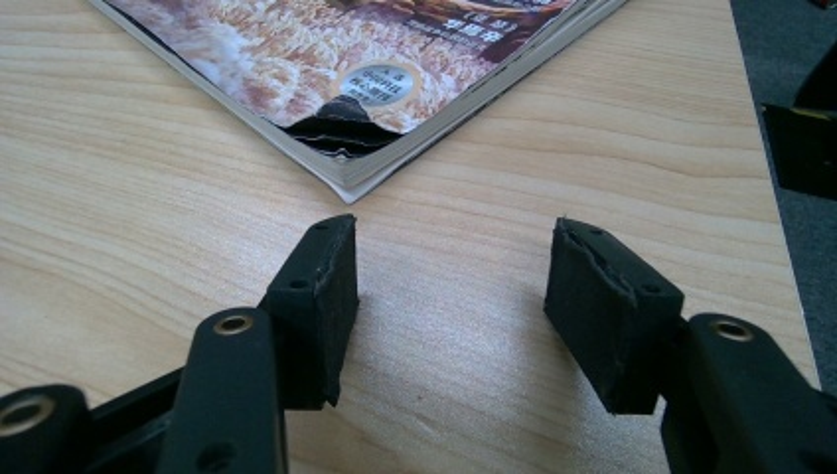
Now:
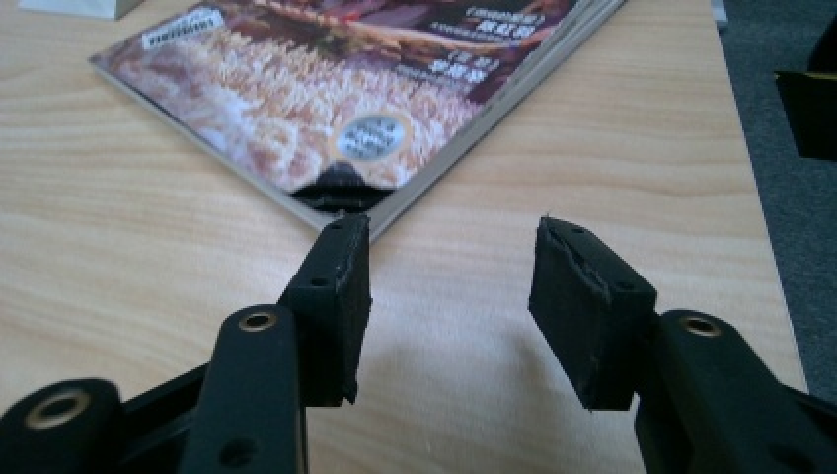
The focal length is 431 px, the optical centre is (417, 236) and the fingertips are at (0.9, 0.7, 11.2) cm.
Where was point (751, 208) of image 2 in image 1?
[763, 193]
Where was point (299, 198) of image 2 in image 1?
[294, 135]
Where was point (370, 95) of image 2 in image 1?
[379, 45]
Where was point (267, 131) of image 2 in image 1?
[266, 69]
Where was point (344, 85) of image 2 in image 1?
[352, 33]
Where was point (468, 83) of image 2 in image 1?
[484, 42]
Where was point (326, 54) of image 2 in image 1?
[335, 2]
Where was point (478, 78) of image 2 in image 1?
[494, 38]
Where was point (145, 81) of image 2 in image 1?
[136, 8]
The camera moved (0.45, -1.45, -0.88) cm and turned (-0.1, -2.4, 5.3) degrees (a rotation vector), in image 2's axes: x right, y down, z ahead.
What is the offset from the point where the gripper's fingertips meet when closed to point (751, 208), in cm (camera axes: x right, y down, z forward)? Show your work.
Same point in image 1: (763, 193)
Lens distortion: small
Corrected for the turn = (763, 193) rotated by (0.1, 2.4, -5.3) degrees = (788, 157)
Disparity in y = 157 - 208 = -51 px
Pixels from centre = 157 - 236 = -79 px
Depth = (focal length * move down - pixels from centre * move ahead) / disparity = (431 * (-1.45) - (-79) * (-0.88)) / (-51) = (-624.95 - 69.52) / (-51) = -694.47 / (-51) = 13.6 cm
Right of the camera = (x - centre x) * depth / focal length = (751 - 417) * 13.6 / 431 = 10.5 cm
Down from the camera = (y - centre y) * depth / focal length = (208 - 236) * 13.6 / 431 = -0.9 cm
From the fingertips = (right, down, depth) - fingertips = (10.5, -0.9, 13.6) - (0.9, 0.7, 11.2) = (9.6, -1.6, 2.4) cm
Between the fingers? no
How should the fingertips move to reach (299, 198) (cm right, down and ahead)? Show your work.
Same point in image 1: (294, 135)
Lens distortion: small
Corrected for the turn = (294, 135) rotated by (0.1, 2.4, -5.3) degrees = (305, 146)
Disparity in y = 146 - 198 = -52 px
Pixels from centre = 146 - 236 = -90 px
Depth = (focal length * move down - pixels from centre * move ahead) / disparity = (431 * (-1.45) - (-90) * (-0.88)) / (-52) = (-624.95 - 79.2) / (-52) = -704.15 / (-52) = 13.5 cm
Right of the camera = (x - centre x) * depth / focal length = (299 - 417) * 13.5 / 431 = -3.7 cm
Down from the camera = (y - centre y) * depth / focal length = (198 - 236) * 13.5 / 431 = -1.2 cm
From the fingertips = (right, down, depth) - fingertips = (-3.7, -1.2, 13.5) - (0.9, 0.7, 11.2) = (-4.6, -1.9, 2.3) cm
Between the fingers? no
